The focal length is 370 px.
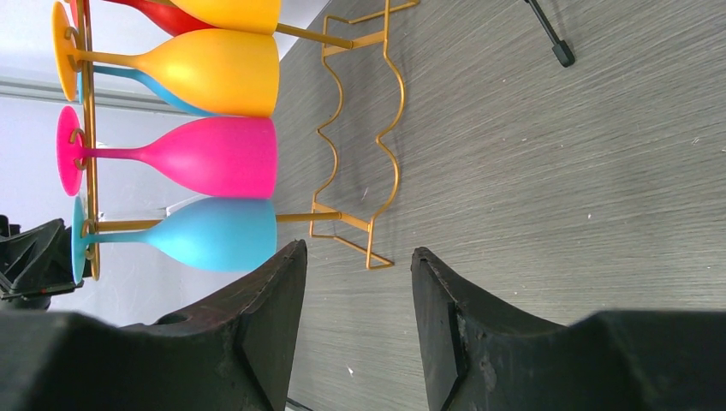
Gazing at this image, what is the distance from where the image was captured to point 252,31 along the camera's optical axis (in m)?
0.343

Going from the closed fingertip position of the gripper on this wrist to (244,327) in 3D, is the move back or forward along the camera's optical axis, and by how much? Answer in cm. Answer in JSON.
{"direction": "back", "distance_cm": 8.0}

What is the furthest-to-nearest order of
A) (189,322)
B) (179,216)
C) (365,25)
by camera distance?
(365,25) > (179,216) > (189,322)

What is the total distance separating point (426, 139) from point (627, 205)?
225mm

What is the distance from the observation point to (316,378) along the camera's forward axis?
0.697 meters

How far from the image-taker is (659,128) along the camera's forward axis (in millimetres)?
267

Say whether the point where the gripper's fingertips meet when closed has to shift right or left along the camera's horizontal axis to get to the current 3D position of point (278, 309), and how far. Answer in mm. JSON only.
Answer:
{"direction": "left", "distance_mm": 19}

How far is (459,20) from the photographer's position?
40.5 centimetres

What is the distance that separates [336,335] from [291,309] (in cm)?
55.7

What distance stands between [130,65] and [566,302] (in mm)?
434

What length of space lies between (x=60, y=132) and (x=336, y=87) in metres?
0.398

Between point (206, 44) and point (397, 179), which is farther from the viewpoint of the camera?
point (397, 179)

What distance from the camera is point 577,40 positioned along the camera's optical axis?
0.309 metres

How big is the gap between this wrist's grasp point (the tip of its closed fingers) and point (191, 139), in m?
0.250

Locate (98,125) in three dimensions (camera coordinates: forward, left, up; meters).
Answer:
(0.800, 0.583, 0.177)

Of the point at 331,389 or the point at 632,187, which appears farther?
the point at 331,389

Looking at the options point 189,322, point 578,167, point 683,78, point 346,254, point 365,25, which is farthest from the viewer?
point 346,254

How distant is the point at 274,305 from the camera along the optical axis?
91 mm

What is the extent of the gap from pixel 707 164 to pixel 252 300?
30.8cm

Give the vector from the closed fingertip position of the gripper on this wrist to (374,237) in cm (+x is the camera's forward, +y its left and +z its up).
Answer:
(38.9, -1.7, -2.8)

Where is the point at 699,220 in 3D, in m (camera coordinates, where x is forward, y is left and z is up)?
(0.252, -0.230, -0.010)

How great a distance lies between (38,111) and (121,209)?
0.245 m

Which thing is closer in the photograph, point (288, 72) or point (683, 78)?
point (683, 78)

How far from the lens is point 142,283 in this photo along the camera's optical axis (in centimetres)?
79.5

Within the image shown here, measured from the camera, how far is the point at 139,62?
1.045 feet

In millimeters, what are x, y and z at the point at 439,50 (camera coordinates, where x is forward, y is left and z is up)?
(429, -86, 182)

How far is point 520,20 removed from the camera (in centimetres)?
34.8
